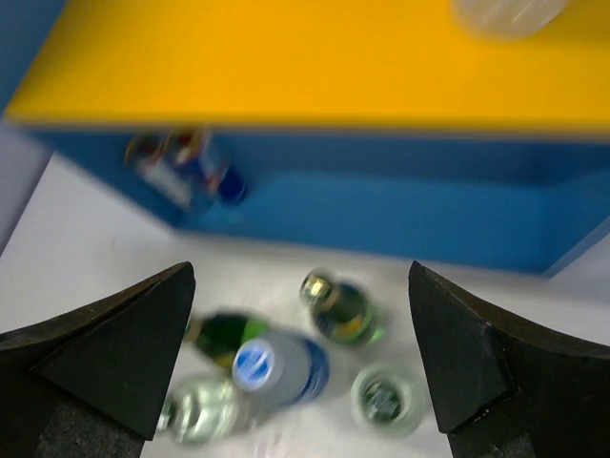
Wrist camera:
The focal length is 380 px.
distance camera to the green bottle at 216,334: 35.0 cm
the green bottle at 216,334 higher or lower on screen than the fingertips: lower
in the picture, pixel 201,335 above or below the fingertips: below
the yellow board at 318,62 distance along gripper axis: 17.4 cm
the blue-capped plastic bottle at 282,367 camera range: 27.5 cm
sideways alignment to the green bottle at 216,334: left: 8.5 cm
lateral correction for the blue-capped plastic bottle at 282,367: left
